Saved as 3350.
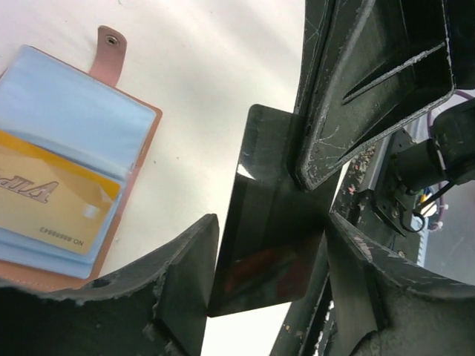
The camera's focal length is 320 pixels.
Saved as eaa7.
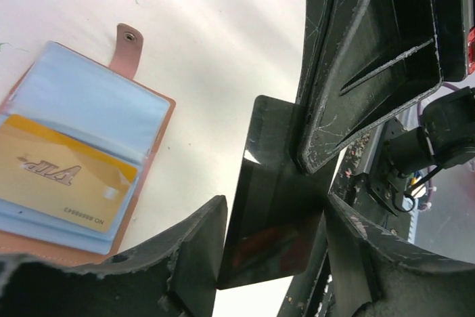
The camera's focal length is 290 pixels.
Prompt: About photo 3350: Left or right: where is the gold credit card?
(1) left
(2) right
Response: (1)

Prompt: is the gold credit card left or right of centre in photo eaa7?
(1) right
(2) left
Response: (2)

